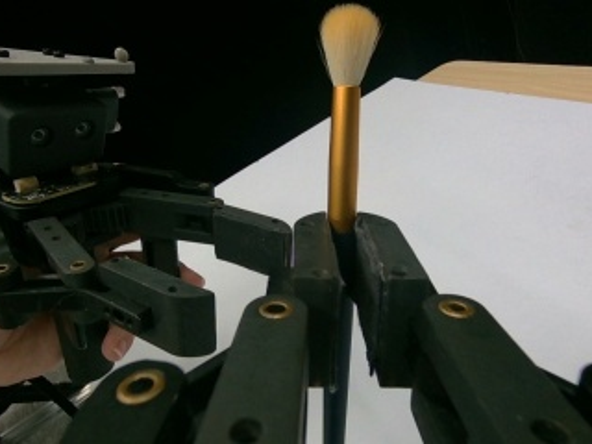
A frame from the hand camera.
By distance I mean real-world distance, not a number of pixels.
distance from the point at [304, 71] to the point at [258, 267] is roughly 1.20 m
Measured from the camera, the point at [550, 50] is 1.37 m away.
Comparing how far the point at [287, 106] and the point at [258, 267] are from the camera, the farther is the point at [287, 106].
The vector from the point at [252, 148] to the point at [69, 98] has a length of 1.08 m.
